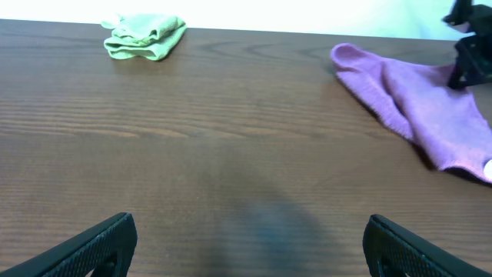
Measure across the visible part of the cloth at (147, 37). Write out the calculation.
Actual size ~ 12.5 cm
Edge pixels: (110, 37), (181, 37)
Size in the image = 181 - 110 = 71 px
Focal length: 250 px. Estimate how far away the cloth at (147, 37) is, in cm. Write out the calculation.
Depth = focal length * actual size / size in the image = 250 * 12.5 / 71 = 44.0 cm
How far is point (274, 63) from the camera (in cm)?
46.8
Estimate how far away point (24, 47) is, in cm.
45.4
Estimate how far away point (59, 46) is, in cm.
46.4
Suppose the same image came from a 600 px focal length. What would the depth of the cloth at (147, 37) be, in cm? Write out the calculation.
Depth = focal length * actual size / size in the image = 600 * 12.5 / 71 = 105.6 cm
